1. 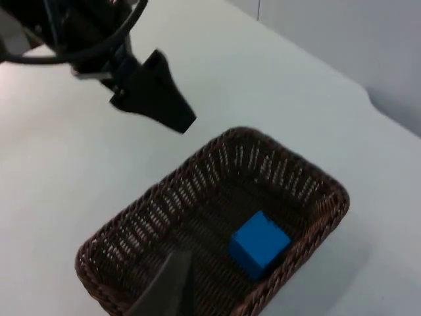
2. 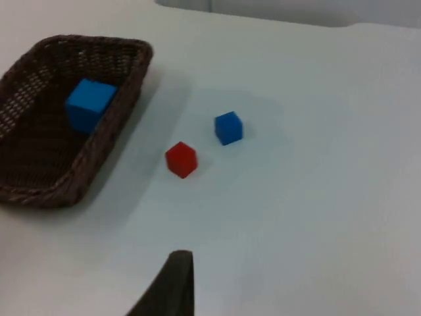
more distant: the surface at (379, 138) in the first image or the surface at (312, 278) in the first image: the surface at (379, 138) in the first image
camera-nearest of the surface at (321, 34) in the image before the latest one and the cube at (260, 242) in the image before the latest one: the cube at (260, 242) in the image before the latest one
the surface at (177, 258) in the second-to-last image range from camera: 108 mm
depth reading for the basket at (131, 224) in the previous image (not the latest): 480 mm
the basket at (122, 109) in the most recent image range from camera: 519 mm
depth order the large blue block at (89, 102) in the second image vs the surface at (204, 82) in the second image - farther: the surface at (204, 82) in the second image
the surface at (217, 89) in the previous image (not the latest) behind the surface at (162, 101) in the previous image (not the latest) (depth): 379 mm
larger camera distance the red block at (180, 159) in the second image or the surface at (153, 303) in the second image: the red block at (180, 159) in the second image
